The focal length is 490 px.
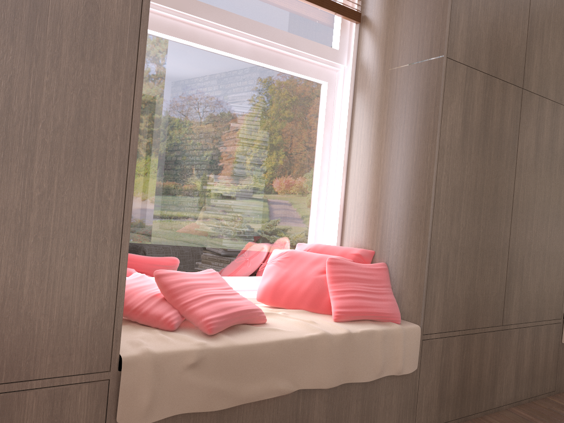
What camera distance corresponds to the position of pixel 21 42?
1291 mm

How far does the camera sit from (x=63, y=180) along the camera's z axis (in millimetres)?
1366

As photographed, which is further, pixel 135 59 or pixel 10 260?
pixel 135 59

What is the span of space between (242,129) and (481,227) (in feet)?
4.40

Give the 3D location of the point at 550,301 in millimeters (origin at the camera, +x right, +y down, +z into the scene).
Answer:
(1650, 553, 3001)

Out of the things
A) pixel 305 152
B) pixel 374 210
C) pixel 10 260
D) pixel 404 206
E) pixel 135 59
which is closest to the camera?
pixel 10 260

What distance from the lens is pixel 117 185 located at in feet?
4.77

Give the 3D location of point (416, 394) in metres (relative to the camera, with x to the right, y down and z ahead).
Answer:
(0.63, 0.86, 2.30)

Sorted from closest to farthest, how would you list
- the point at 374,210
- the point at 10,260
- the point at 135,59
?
1. the point at 10,260
2. the point at 135,59
3. the point at 374,210

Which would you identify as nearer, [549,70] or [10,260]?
[10,260]

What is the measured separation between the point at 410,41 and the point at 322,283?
1.29 metres

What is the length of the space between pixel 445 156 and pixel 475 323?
898mm

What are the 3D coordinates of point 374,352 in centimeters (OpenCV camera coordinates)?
(40, 61, 210)

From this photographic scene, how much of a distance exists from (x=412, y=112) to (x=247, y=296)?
4.06 ft

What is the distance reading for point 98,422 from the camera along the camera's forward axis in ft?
4.77

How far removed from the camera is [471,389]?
2.56m

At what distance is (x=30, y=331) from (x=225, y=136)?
1.39m

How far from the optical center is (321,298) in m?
2.30

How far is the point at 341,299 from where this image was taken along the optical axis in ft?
7.34

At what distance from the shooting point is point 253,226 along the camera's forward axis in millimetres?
2582

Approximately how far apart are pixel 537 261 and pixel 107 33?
8.61 feet

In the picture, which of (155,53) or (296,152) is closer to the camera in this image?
(155,53)

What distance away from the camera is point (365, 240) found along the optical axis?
8.60 feet
